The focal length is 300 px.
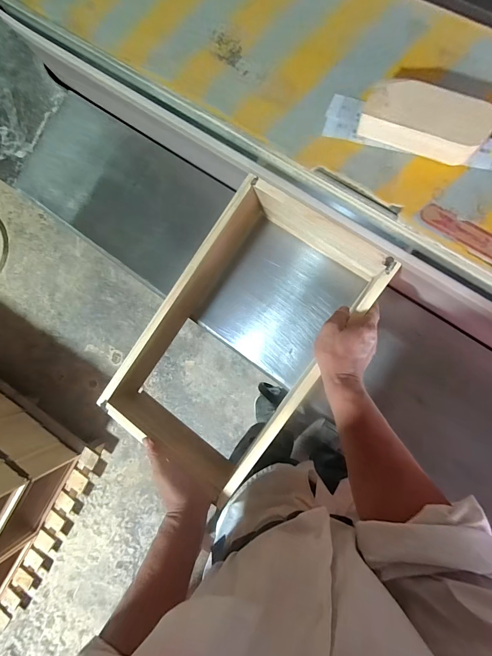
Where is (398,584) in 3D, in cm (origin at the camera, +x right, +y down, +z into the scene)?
(13.4, 22.5, 26.5)

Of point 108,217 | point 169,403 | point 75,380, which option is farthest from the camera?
point 75,380

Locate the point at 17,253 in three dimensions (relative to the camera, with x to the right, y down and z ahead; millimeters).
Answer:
(-1299, -422, 1721)

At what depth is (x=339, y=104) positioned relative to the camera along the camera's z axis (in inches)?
13.88

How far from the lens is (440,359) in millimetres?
535

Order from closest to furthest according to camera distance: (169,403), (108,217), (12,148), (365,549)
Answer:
(365,549)
(108,217)
(12,148)
(169,403)

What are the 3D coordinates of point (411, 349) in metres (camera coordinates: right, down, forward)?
(0.306, 0.040, 0.557)

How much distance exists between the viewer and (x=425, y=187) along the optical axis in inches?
13.02

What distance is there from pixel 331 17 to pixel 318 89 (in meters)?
0.09

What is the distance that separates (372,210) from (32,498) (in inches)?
67.14

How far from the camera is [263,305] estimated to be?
59.3cm

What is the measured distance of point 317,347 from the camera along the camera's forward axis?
0.41 metres

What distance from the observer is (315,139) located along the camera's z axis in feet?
1.17

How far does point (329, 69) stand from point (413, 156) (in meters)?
0.15

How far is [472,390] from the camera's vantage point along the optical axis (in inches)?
20.10

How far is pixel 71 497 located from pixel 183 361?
894 mm

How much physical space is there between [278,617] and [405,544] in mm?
125

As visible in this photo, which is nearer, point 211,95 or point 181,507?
point 211,95

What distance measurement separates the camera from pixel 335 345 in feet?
1.28

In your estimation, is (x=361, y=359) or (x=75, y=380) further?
(x=75, y=380)

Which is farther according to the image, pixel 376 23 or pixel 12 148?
pixel 12 148

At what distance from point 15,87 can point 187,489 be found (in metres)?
0.96

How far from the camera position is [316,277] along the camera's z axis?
0.56 meters
